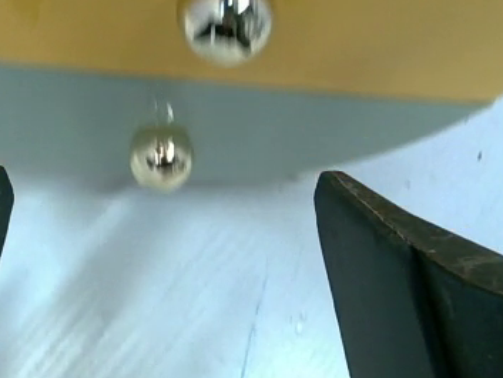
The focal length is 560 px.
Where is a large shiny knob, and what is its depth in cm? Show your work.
Location: (227, 14)
Edge pixels: (186, 40), (268, 0)
Size in pixels = sqrt((268 - 186)**2 + (40 - 0)**2) = 91 px
Physical size ~ 2.1 cm
Depth = focal length * physical size / size in pixels = 560 * 2.1 / 91 = 12.9 cm
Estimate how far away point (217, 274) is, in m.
0.237
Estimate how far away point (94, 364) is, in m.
0.210
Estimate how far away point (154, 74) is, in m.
0.160
